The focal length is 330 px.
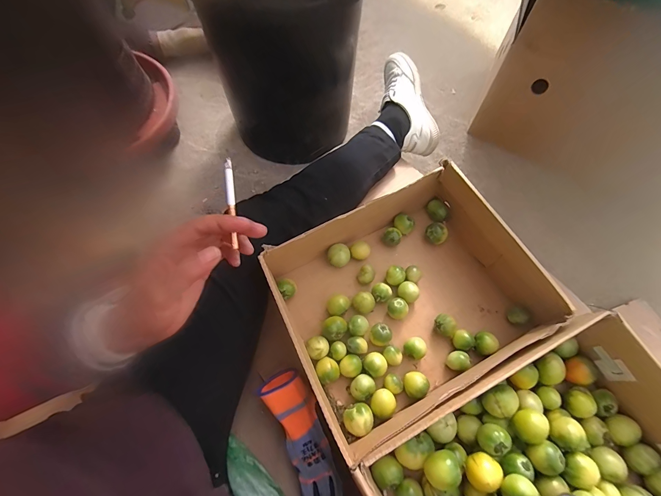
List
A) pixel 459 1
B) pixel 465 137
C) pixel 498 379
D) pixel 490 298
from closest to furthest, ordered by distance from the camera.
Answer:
pixel 498 379, pixel 490 298, pixel 465 137, pixel 459 1

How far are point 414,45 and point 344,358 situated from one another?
885mm

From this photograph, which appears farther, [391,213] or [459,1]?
[459,1]

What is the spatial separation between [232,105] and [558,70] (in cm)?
61.8

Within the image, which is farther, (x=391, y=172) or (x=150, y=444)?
(x=391, y=172)

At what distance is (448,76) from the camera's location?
0.88m

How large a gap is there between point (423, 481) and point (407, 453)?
46 millimetres

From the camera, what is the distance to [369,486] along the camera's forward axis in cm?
33.2

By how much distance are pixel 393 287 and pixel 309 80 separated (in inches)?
16.29

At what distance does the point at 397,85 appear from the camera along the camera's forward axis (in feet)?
2.18

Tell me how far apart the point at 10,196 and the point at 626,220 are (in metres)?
1.17

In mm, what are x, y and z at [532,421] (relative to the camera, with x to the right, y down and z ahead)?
(239, 206, 380)

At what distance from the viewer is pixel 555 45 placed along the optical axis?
1.883 feet

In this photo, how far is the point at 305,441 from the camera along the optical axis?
0.44 metres

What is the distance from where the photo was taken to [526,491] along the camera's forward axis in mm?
344

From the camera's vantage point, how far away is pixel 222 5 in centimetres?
46.8

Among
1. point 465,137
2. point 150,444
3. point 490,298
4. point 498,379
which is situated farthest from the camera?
point 465,137

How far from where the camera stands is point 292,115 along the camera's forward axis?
68.3 centimetres

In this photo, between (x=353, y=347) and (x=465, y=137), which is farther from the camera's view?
(x=465, y=137)

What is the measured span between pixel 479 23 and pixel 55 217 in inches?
47.03

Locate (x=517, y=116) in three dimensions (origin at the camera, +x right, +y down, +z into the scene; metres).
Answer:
(0.394, -0.276, 0.690)

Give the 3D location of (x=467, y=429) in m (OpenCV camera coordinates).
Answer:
(0.177, 0.235, 0.417)

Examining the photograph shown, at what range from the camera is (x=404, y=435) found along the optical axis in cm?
34.7
